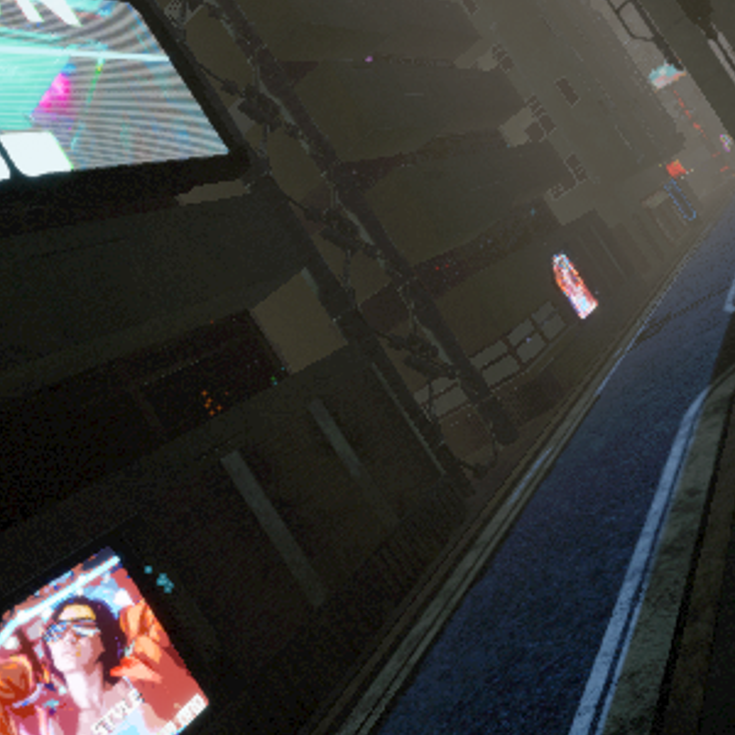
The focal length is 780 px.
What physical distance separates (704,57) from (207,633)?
19.2m

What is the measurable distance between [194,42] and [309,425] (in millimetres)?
12075

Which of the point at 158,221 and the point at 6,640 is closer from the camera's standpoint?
the point at 6,640

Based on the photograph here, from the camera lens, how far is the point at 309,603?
10.2m

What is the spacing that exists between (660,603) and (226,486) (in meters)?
5.50

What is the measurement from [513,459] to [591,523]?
590 cm

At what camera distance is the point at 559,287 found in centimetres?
2082

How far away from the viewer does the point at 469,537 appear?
1217 cm

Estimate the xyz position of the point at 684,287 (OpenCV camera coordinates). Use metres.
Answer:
(9.43, -2.36, 22.02)

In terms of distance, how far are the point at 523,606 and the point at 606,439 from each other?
15.2ft

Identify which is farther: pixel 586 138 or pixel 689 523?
pixel 586 138

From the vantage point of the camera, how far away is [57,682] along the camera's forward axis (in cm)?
790

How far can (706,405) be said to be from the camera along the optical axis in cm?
1046

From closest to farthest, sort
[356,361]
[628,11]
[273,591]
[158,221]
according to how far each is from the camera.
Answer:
[273,591]
[158,221]
[356,361]
[628,11]

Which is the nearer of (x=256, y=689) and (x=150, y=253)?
(x=256, y=689)

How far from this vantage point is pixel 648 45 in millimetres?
72153

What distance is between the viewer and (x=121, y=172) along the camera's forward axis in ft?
35.5

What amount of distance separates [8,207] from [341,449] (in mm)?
5737

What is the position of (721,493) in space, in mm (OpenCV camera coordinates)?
(3521, 1237, 7519)

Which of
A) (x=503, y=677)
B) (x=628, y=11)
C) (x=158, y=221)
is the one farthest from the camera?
(x=628, y=11)

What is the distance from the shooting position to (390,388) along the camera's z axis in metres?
13.4

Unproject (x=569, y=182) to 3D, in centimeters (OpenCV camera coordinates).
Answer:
(917, -836, 3373)

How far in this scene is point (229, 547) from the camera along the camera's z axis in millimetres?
9741
